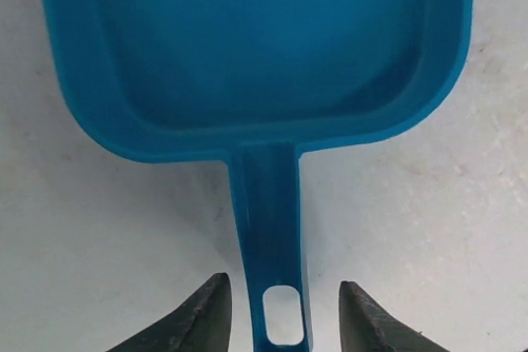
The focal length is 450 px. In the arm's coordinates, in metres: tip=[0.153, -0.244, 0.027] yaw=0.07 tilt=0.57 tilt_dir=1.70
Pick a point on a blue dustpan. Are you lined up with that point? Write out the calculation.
Blue dustpan: pixel (258, 58)
Going straight down, the gripper lands at: (283, 277)
Gap right in the image ≈ -0.008 m
Gap up in the image ≈ 0.074 m
Image right, in the arm's axes = (cos(yaw), sin(yaw)) = (cos(0.07), sin(0.07)) = (0.998, 0.070)
Image up, in the arm's axes = (-sin(yaw), cos(yaw)) = (-0.070, 0.998)
Move = gap right × image right + gap up × image up = -0.008 × (0.998, 0.070) + 0.074 × (-0.070, 0.998) = (-0.013, 0.073) m
Target = tip + move = (0.153, -0.244) + (-0.013, 0.073) = (0.140, -0.171) m
Distance to move = √((-0.013)² + 0.073²) = 0.074 m
Lined up (within 0.02 m)? 0.074 ≥ 0.02, so no
